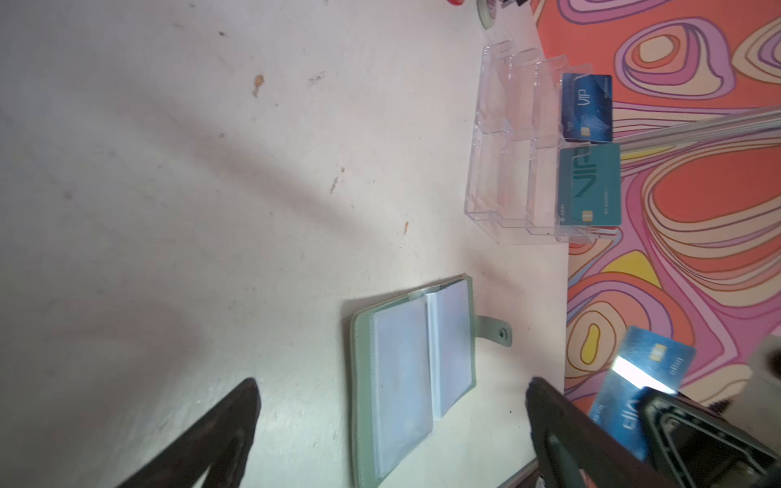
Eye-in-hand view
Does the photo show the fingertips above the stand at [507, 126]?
no

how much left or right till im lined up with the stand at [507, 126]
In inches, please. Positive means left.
-5.2

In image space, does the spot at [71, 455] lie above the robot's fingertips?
no

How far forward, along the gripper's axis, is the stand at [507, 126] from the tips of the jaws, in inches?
10.4

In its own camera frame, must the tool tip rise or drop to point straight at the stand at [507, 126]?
up

